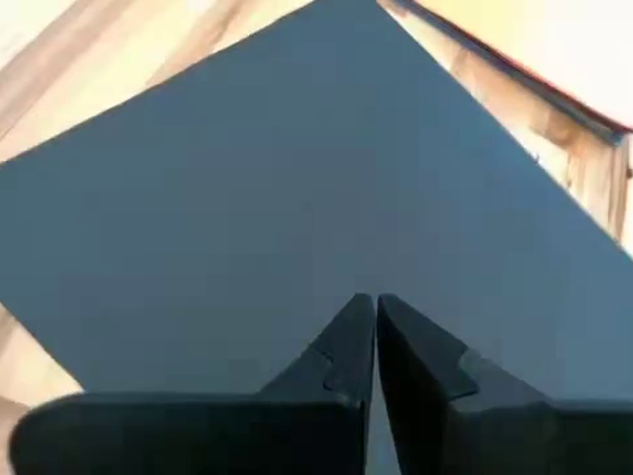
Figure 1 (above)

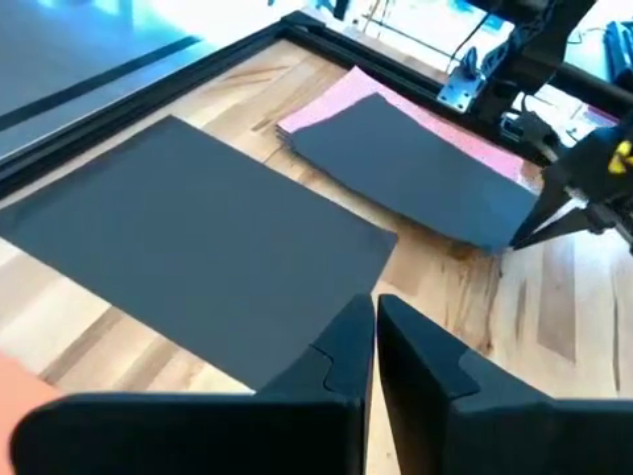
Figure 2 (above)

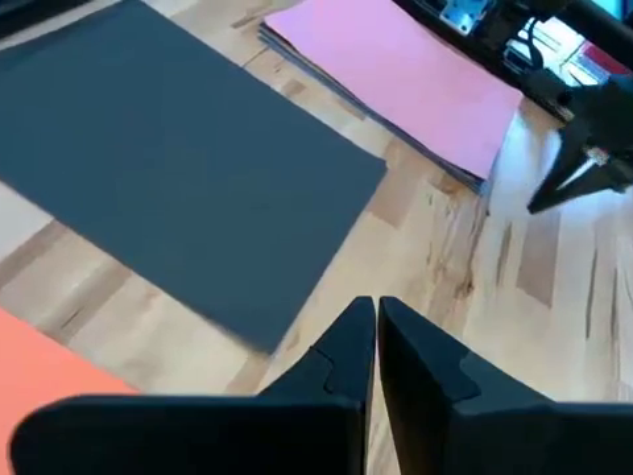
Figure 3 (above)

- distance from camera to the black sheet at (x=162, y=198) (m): 0.327
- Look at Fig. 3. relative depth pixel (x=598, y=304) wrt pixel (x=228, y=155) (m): 0.069
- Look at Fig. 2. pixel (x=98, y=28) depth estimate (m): 2.093
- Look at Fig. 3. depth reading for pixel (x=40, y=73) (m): 0.347
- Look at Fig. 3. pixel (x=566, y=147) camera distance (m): 0.368
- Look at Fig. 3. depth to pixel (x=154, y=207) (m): 0.321
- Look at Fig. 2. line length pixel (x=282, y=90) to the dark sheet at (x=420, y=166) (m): 0.223
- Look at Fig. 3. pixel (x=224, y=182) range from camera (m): 0.355
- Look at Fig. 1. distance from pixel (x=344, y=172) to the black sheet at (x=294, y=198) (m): 0.025
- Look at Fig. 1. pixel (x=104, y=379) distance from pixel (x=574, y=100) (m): 0.282
